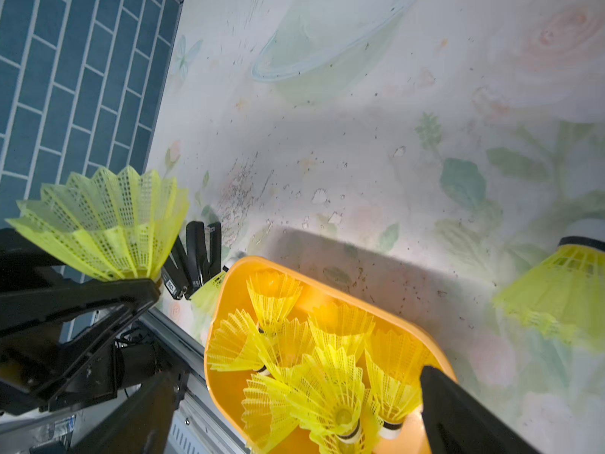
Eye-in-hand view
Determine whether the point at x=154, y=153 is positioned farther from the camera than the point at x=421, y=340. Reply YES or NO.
YES
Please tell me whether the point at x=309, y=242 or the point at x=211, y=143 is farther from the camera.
point at x=211, y=143
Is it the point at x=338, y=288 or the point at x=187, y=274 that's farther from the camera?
point at x=187, y=274
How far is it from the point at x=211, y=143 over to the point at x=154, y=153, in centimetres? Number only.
20.7
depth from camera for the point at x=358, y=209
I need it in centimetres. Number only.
29.2
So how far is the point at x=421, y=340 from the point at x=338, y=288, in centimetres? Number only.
11.7
